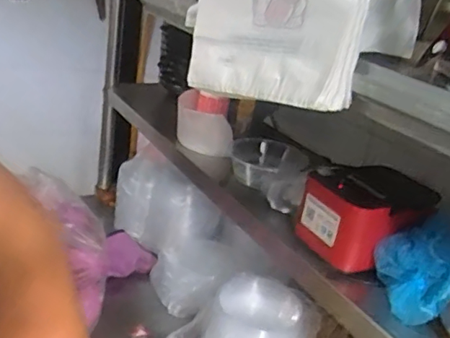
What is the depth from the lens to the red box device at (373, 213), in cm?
72.9
